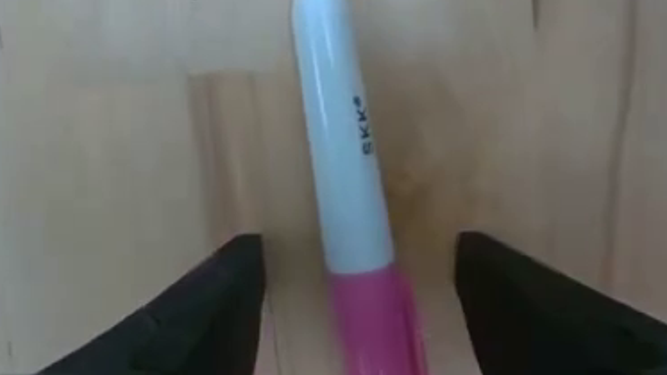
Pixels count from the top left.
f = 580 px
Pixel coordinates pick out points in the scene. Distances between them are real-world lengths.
(1) How far do you reckon point (106, 27) is from point (390, 322)?
Solution: The distance from point (106, 27) to point (390, 322) is 66 millimeters.
(2) Estimate the camera's range to point (390, 322).
Solution: The z-distance from the camera to point (390, 322) is 92 millimeters.
(3) Give the 3D distance separating point (224, 141) and point (319, 9).
Solution: The straight-line distance between point (224, 141) and point (319, 9) is 26 millimeters.
